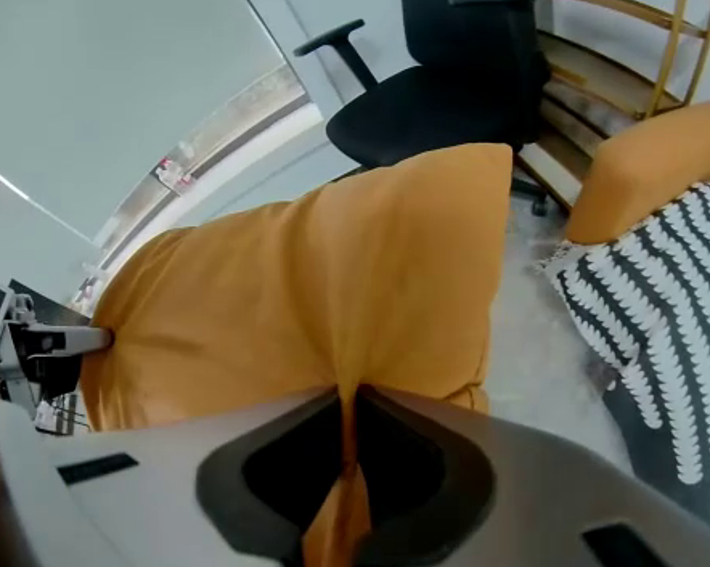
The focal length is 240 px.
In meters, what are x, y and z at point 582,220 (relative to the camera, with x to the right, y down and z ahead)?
(0.385, -0.102, 0.314)

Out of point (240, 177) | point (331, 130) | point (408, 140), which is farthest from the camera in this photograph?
point (240, 177)

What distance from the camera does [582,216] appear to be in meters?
0.310

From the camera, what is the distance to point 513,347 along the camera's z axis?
60.0 cm

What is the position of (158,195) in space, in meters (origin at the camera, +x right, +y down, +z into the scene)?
(-1.176, -0.514, 1.167)

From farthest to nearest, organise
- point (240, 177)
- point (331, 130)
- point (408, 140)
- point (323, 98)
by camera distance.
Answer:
1. point (240, 177)
2. point (323, 98)
3. point (331, 130)
4. point (408, 140)

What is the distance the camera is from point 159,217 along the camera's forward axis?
3.775 feet

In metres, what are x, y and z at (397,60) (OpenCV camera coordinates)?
(0.151, -0.792, 0.666)

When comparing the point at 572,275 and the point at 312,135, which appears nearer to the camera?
the point at 572,275

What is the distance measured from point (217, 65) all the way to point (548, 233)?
1388mm

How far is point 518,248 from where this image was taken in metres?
0.705

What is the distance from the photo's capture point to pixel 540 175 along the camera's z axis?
2.312 feet

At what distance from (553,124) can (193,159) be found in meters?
1.782

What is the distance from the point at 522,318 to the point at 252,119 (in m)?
1.415

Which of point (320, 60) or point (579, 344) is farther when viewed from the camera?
point (320, 60)

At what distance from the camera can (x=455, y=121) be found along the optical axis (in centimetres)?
44.7

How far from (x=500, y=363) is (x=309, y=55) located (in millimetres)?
1129

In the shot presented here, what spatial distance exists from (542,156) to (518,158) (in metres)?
0.146

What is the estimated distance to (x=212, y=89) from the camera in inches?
29.75

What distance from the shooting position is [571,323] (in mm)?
551

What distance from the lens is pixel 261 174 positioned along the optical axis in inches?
37.44

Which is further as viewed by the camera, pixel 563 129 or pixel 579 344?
pixel 563 129

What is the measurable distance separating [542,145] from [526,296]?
532 millimetres
